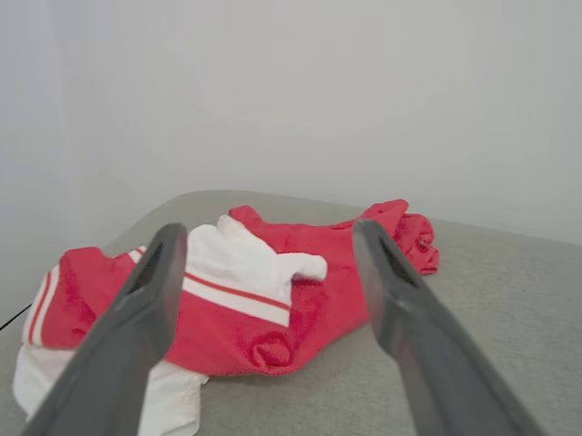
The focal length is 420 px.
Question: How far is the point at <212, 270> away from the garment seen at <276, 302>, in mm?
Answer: 55

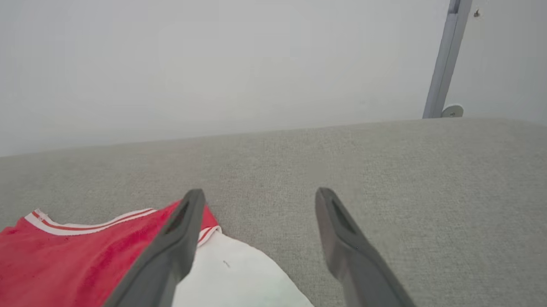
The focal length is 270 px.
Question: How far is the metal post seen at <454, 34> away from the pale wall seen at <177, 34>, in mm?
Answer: 512

